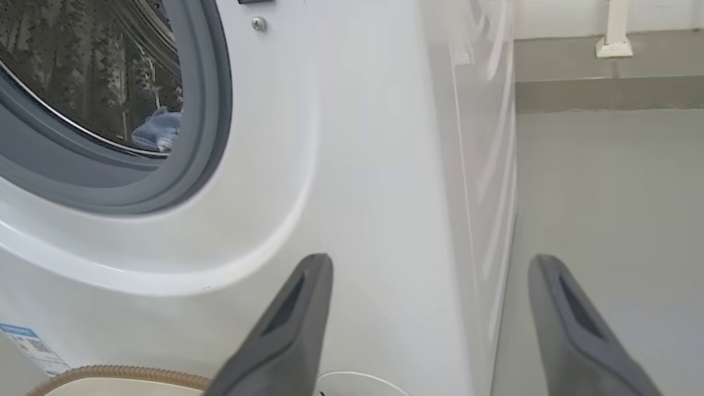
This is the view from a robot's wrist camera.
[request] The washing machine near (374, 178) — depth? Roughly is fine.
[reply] Around 29 cm.
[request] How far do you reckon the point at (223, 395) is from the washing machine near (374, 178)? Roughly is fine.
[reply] Straight line: 22 cm.
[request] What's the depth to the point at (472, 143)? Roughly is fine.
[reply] 34 cm.
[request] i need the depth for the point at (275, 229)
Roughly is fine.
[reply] It's 36 cm away.
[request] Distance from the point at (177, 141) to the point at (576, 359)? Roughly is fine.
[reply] Best guess: 32 cm.
